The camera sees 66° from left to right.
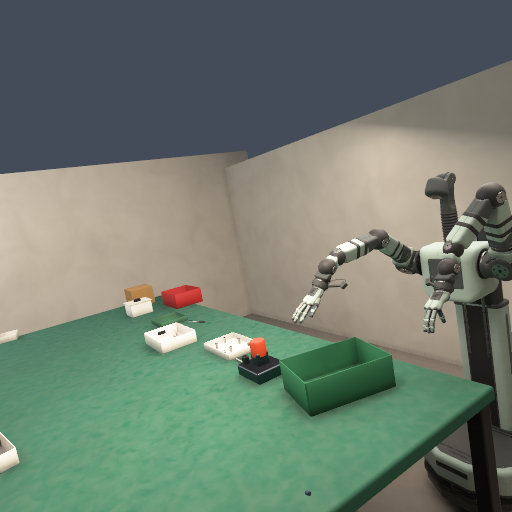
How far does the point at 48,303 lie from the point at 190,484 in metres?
3.62

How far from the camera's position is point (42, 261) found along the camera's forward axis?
4075 millimetres

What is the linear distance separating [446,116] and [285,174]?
182.2cm

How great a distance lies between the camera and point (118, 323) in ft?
10.17

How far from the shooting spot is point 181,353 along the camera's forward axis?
2.14 meters

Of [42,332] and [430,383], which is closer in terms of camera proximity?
[430,383]

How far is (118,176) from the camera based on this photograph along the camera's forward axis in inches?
176.15

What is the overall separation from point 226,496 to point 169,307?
2.42 m

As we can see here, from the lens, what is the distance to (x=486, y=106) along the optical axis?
2420 mm

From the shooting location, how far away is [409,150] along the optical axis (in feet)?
9.57

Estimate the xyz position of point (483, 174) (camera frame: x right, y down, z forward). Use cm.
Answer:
(145.5, -52.1, 252.3)

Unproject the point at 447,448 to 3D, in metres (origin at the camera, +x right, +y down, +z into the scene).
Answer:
(0.851, 0.856, 1.753)

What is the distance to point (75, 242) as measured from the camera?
13.914 ft

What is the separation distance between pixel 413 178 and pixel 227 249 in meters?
2.81

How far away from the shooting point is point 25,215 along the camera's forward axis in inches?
157.06

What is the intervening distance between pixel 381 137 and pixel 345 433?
251.2 centimetres

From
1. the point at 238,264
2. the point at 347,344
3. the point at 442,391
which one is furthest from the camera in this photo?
the point at 238,264

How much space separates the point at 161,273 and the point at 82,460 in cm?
353.9

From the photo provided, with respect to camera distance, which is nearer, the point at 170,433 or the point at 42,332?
the point at 170,433

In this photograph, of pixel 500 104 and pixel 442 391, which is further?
pixel 500 104

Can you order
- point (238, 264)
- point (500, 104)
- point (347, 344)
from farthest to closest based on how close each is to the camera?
point (238, 264), point (500, 104), point (347, 344)

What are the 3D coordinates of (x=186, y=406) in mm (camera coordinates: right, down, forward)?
(-270, 585, 1532)

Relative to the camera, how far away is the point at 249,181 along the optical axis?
188.41 inches
